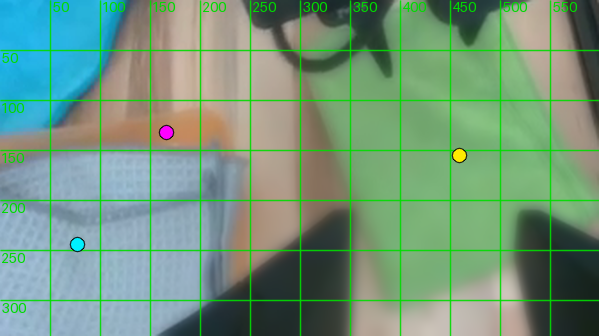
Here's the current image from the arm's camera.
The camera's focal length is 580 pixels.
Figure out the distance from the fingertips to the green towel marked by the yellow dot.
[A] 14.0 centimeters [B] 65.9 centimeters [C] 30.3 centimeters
[C]
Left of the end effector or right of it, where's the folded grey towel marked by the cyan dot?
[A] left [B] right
[A]
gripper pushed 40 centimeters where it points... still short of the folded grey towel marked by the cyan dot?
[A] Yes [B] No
[B]
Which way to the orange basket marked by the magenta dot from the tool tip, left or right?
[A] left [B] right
[A]
